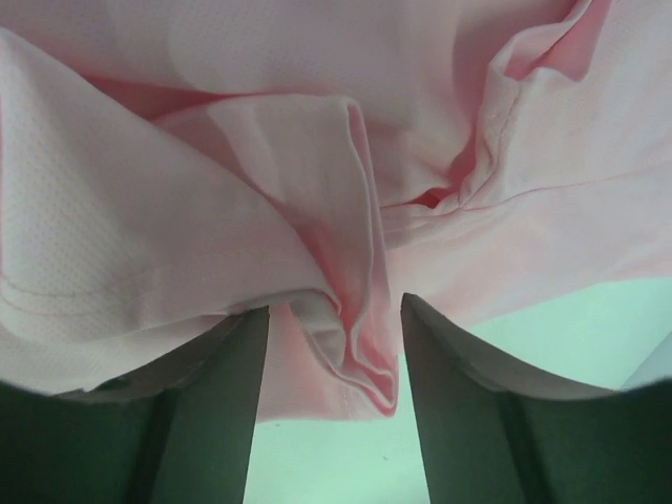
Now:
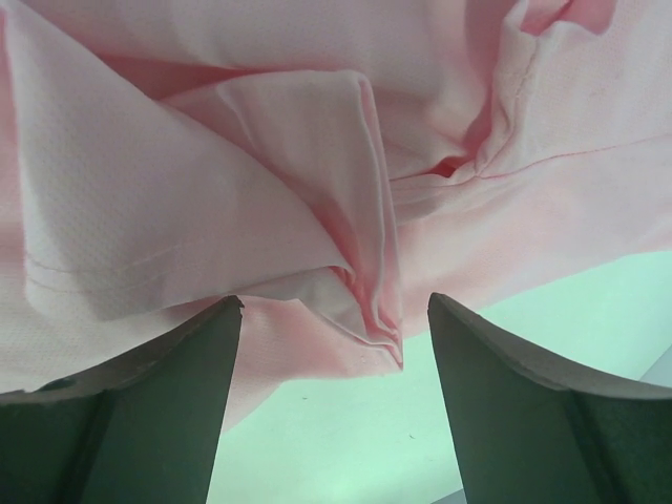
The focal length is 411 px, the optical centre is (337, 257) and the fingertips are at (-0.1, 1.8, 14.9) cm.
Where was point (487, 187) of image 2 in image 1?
[470, 218]
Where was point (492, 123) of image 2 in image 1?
[477, 158]
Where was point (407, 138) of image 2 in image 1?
[394, 167]
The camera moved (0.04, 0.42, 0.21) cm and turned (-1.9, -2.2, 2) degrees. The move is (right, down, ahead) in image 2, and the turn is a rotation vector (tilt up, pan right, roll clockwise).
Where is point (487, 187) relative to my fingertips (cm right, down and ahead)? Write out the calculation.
Same point in image 1: (470, 218)
Lens distortion: small
With the camera's turn undone = (470, 218) rotated by (1.9, 2.2, -2) degrees = (487, 199)
Parallax in y = 199 - 187 = 12 px
Pixels from centre = 199 - 257 = -58 px
Depth = (focal length × move down - pixels from centre × move ahead) / parallax = (411 × 0.42 - (-58) × 0.21) / 12 = (172.62 - (-12.18)) / 12 = 184.8 / 12 = 15.4 cm
Right of the camera = (x - centre x) × depth / focal length = (487 - 337) × 15.4 / 411 = 5.6 cm
Down from the camera = (y - centre y) × depth / focal length = (187 - 257) × 15.4 / 411 = -2.6 cm
Offset = (right, down, depth) - fingertips = (5.6, -2.6, 15.4) - (-0.1, 1.8, 14.9) = (5.7, -4.4, 0.5) cm
Would closing now pinch that exact spot? no
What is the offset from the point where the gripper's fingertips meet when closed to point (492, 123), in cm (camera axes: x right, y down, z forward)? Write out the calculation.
Same point in image 1: (477, 158)
Lens distortion: small
With the camera's turn undone = (477, 158) rotated by (1.9, 2.2, -2) degrees = (492, 137)
Parallax in y = 137 - 123 = 14 px
Pixels from centre = 137 - 257 = -120 px
Depth = (focal length × move down - pixels from centre × move ahead) / parallax = (411 × 0.42 - (-120) × 0.21) / 14 = (172.62 - (-25.2)) / 14 = 197.82 / 14 = 14.1 cm
Right of the camera = (x - centre x) × depth / focal length = (492 - 337) × 14.1 / 411 = 5.3 cm
Down from the camera = (y - centre y) × depth / focal length = (123 - 257) × 14.1 / 411 = -4.6 cm
Offset = (right, down, depth) - fingertips = (5.3, -4.6, 14.1) - (-0.1, 1.8, 14.9) = (5.4, -6.4, -0.8) cm
Would closing now pinch that exact spot? no
